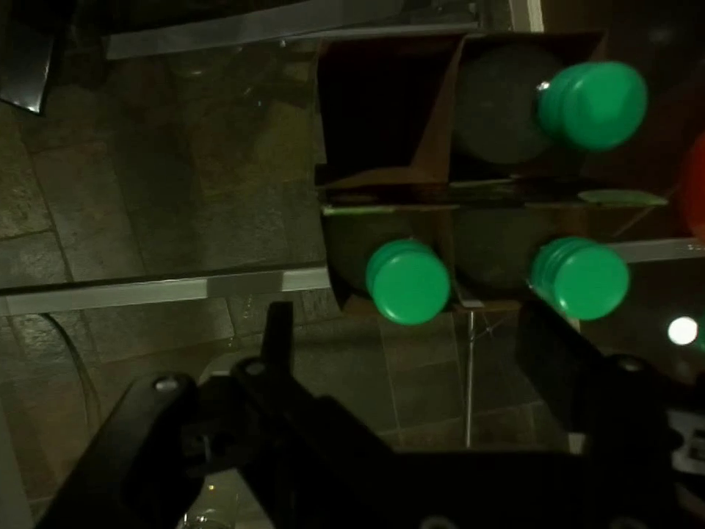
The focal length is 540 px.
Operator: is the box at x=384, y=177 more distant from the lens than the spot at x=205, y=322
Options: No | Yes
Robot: No
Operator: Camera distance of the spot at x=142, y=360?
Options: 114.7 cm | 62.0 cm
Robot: 114.7 cm
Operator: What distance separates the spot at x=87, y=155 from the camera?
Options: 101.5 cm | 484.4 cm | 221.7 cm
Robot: 101.5 cm
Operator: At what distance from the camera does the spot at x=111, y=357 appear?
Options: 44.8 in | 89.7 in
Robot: 44.8 in
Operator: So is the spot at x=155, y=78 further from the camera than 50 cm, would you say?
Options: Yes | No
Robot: Yes
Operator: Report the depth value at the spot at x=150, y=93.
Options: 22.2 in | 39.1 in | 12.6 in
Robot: 39.1 in
